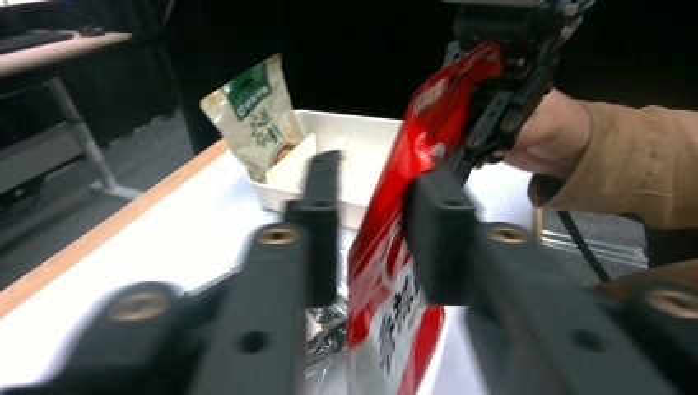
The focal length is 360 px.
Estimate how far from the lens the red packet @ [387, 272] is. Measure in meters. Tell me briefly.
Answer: Roughly 0.115 meters from the viewpoint.
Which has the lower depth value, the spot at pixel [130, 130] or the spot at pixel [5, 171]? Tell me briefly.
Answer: That would be the spot at pixel [5, 171].
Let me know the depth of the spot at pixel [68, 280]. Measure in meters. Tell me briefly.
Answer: It's roughly 0.411 meters from the lens.
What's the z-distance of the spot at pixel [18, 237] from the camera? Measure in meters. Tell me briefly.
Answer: Its depth is about 1.548 meters.
